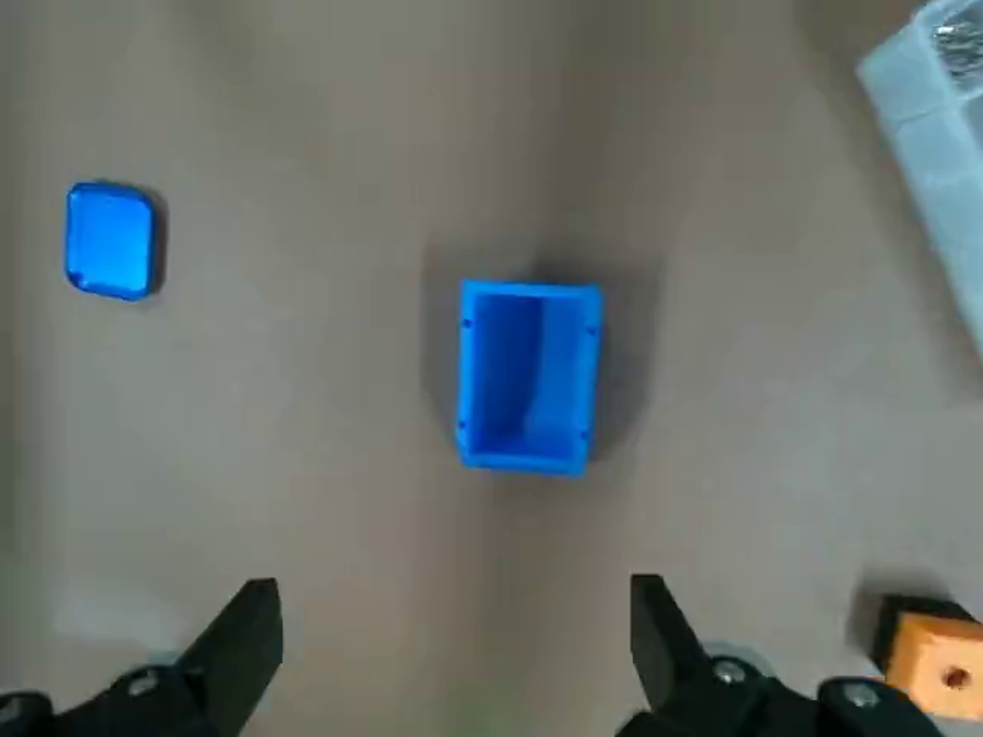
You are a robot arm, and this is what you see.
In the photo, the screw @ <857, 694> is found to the right of the gripper.
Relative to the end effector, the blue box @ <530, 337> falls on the right.
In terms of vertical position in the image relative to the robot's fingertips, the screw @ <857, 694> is further down.
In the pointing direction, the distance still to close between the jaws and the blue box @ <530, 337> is 0.419 metres.
